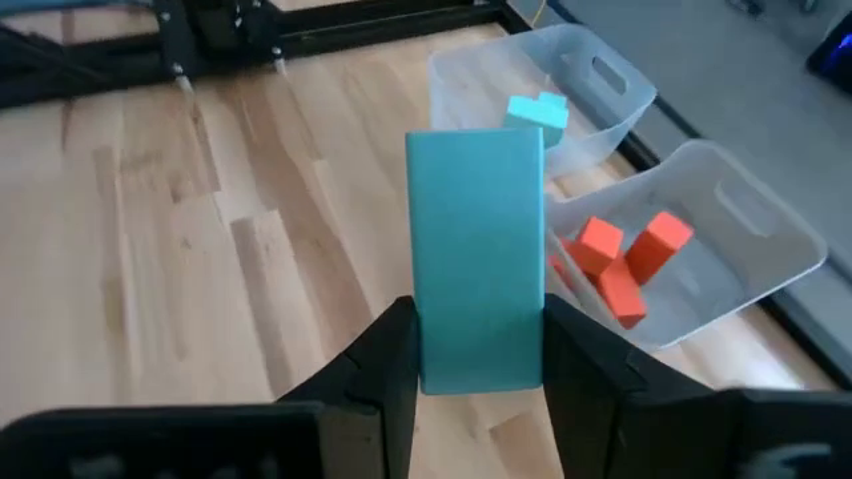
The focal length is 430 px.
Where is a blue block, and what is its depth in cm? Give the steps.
Pixel: (474, 166)
Edge pixels: (473, 131), (483, 392)
Apparent size = sqrt((483 - 473)^2 + (392 - 131)^2) = 261 px
Physical size: about 6.0 cm
Distance from the camera = focal length * physical size / apparent size = 430 * 6.0 / 261 = 9.9 cm
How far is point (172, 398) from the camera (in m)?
0.303
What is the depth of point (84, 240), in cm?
36.9
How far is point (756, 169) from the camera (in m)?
1.828
